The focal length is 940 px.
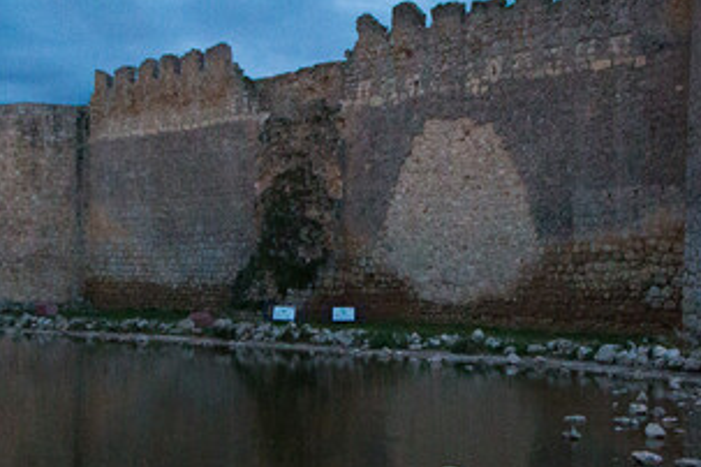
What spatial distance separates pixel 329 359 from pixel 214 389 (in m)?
4.10

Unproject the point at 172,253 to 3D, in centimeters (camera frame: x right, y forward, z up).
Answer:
(-499, 2638, -56)

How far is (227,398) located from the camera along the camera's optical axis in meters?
11.2

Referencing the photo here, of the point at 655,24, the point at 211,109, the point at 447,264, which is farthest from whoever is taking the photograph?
the point at 211,109

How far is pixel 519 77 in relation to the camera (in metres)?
18.5

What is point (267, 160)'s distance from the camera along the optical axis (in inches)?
930

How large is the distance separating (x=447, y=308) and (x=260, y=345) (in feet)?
13.3

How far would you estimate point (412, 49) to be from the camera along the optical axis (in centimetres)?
2063

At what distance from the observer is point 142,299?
27267 mm

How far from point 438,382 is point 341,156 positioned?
34.8 ft

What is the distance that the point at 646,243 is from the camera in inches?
645

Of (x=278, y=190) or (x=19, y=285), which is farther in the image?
(x=19, y=285)

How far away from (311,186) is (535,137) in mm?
6275

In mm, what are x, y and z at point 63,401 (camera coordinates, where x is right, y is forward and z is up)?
(-3368, 11012, -1971)

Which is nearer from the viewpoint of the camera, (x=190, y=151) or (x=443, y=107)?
(x=443, y=107)

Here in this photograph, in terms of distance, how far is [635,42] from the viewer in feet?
55.0

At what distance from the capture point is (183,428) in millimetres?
9160

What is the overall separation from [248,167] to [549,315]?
970 centimetres

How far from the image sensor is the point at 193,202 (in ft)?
84.9

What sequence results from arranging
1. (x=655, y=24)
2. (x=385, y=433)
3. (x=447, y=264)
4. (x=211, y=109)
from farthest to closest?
(x=211, y=109), (x=447, y=264), (x=655, y=24), (x=385, y=433)

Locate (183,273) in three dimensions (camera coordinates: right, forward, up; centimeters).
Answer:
(-460, 2600, -113)

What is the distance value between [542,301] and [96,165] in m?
16.1

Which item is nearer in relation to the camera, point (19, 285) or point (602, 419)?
point (602, 419)
